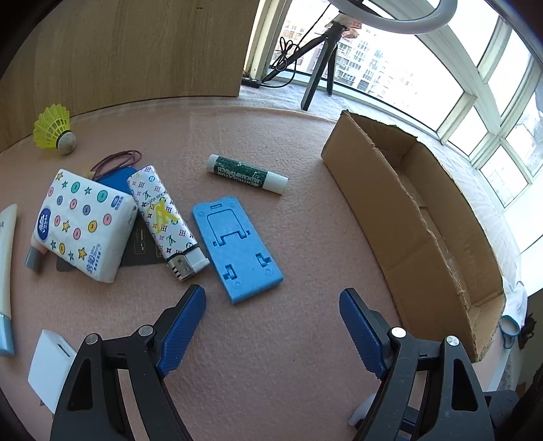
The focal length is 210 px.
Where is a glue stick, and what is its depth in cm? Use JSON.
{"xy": [236, 170], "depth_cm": 16.5}
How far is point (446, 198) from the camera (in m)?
0.214
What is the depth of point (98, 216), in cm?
8.8
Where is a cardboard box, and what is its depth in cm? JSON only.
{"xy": [425, 234], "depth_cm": 11.6}
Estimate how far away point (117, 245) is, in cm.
9.8
